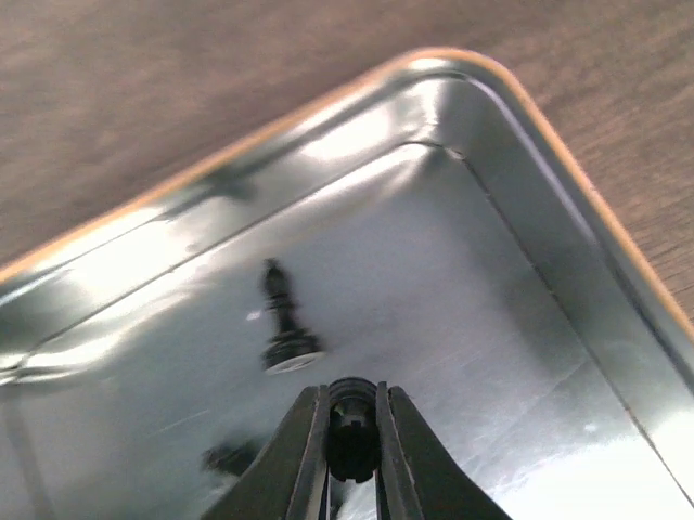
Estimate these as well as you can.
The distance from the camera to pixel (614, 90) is 6 inches.
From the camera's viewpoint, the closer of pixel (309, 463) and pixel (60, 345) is pixel (309, 463).
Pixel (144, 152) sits 7 inches from the camera.
